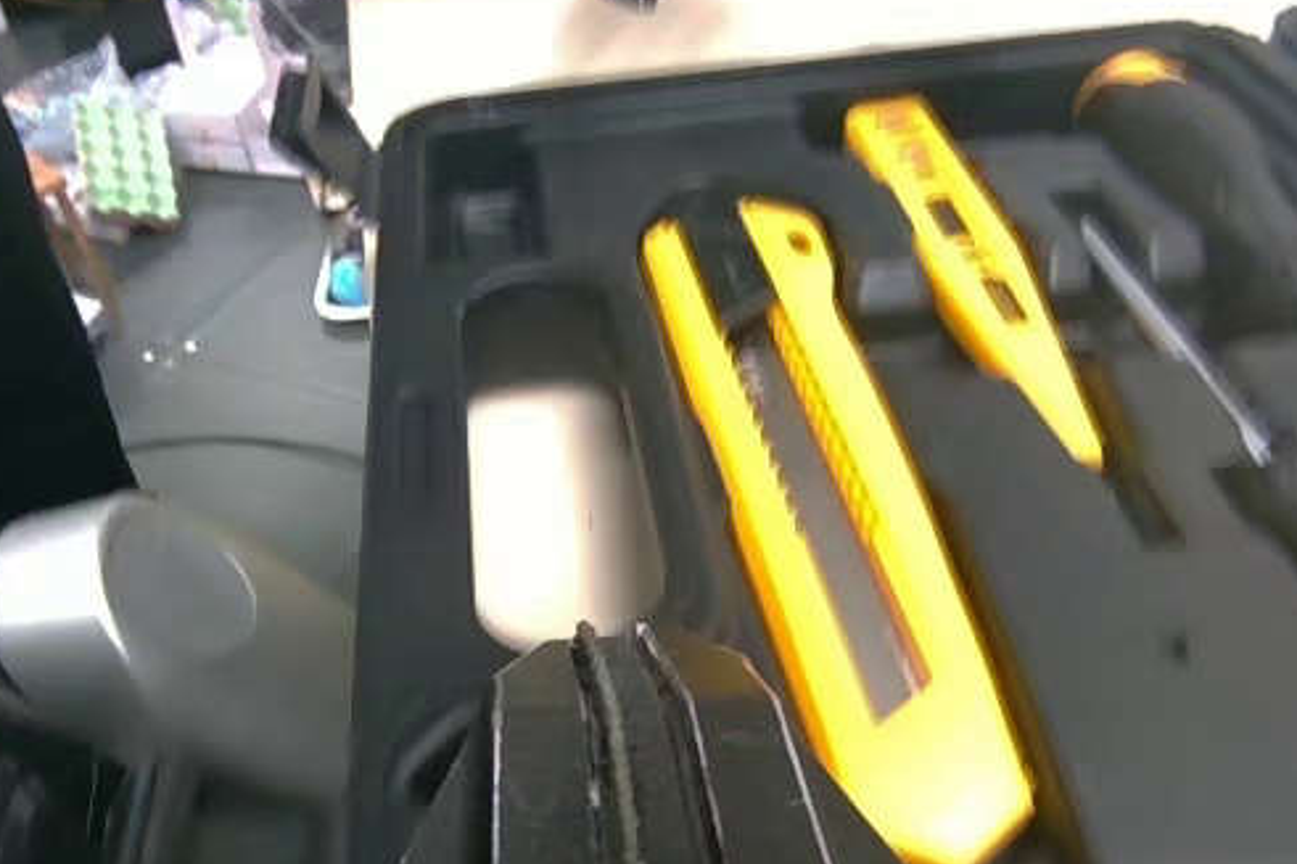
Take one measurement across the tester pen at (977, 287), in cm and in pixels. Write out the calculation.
True size ≈ 1.8 cm
Endpoints: (940, 307), (1026, 261)
Apparent size = √((1026 - 940)² + (307 - 261)²) = 98 px
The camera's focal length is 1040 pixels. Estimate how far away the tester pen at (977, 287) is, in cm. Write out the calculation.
Depth = focal length · true size / apparent size = 1040 · 1.8 / 98 = 19.1 cm
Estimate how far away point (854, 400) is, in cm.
15.9
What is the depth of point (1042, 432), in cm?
15.4
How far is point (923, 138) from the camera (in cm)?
21.1
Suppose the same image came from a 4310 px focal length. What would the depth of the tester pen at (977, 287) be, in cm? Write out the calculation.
Depth = focal length · true size / apparent size = 4310 · 1.8 / 98 = 79.2 cm
